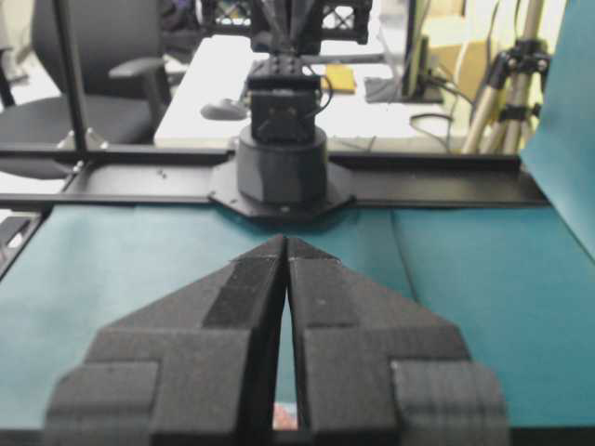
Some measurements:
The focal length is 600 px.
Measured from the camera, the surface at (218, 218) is 798 mm away.
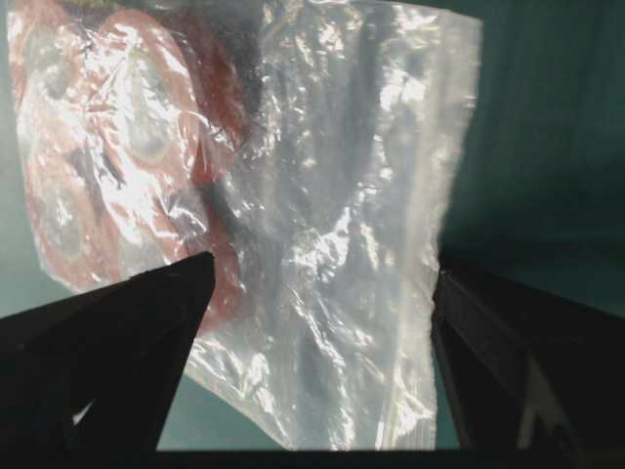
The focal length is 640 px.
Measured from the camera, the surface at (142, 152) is 212 mm away.
